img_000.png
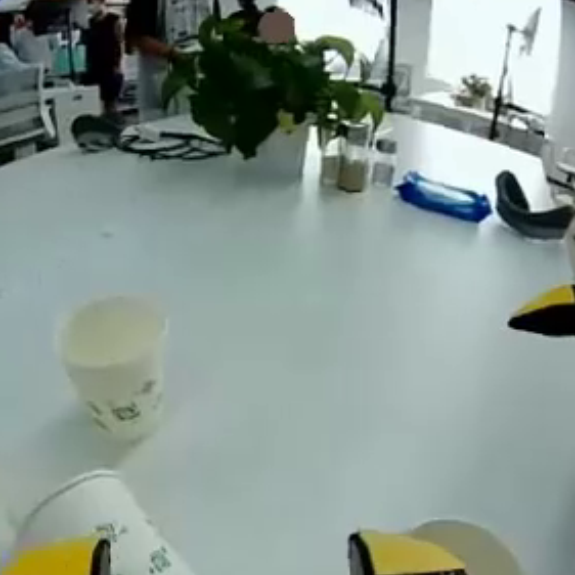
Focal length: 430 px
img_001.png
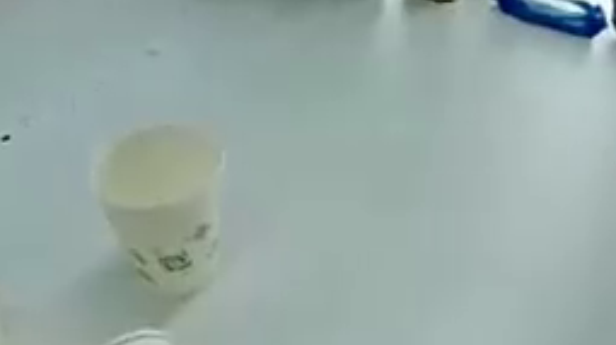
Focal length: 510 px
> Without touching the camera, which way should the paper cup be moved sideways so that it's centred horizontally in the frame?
Right
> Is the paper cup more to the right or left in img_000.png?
Left
